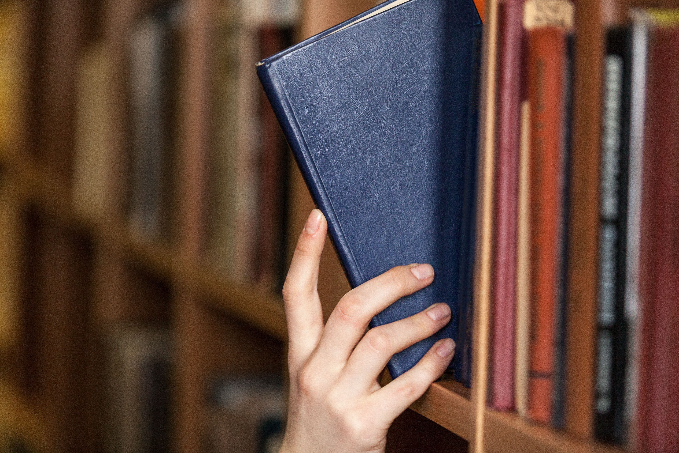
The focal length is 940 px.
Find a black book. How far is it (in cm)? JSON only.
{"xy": [614, 242], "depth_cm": 40.6}
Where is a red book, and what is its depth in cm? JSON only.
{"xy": [544, 209], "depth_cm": 43.6}
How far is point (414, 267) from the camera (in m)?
0.50
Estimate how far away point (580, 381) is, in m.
0.42
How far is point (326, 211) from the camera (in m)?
0.50
